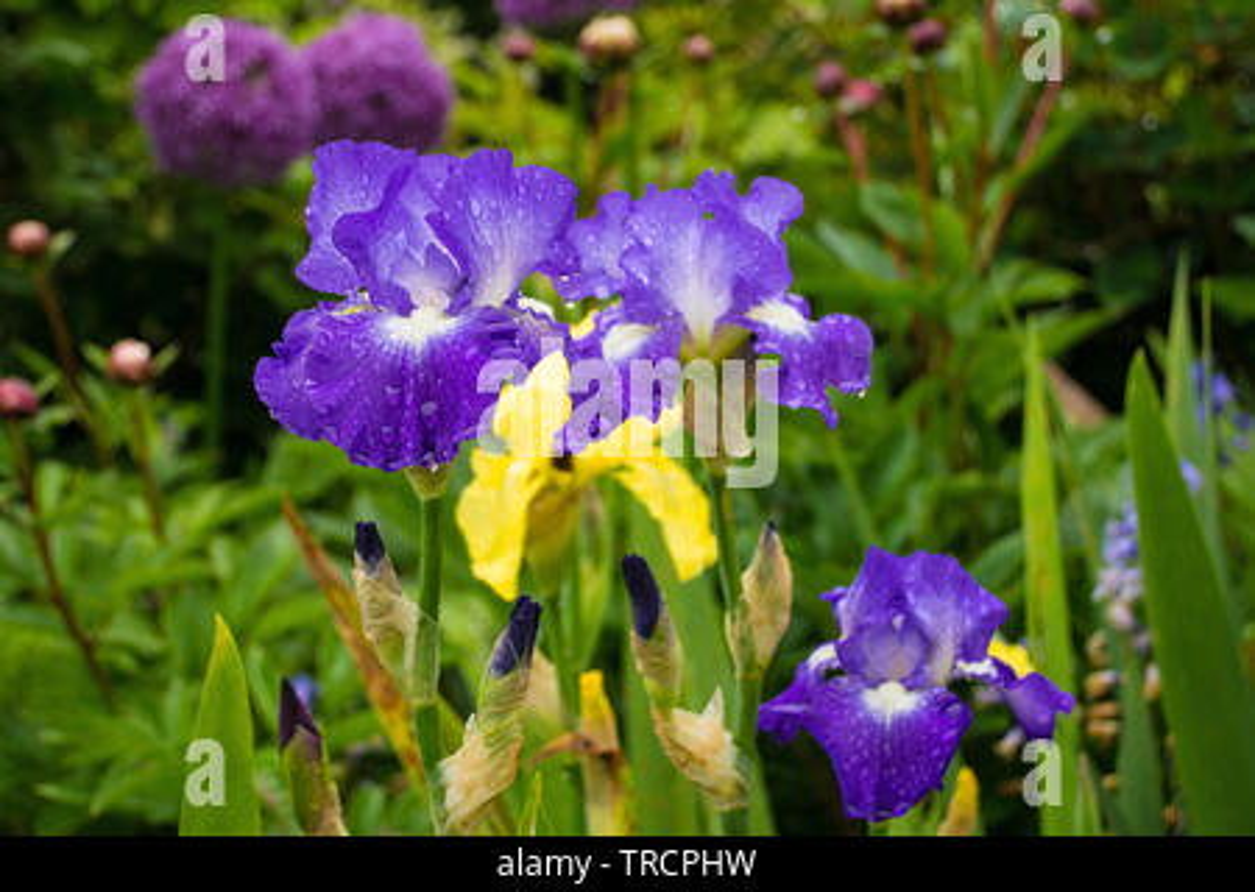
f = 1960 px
(1) Say whether the purple iris flower @ (x=414, y=299) is located less than 100 cm from the camera that shot this. Reply YES or NO.
Solution: YES
(2) Of the two, the spot at (x=1231, y=689) and the green stem @ (x=743, y=673), which one is farther back?
Solution: spot at (x=1231, y=689)
(3) Between the green leaf @ (x=1050, y=586) and the spot at (x=12, y=684), which is nearer the lens?
Solution: green leaf @ (x=1050, y=586)
(4) Tell me how far into the scene the spot at (x=461, y=355) sits, measured from the camera. Report lengths in cm. Just the number.
Solution: 57.3
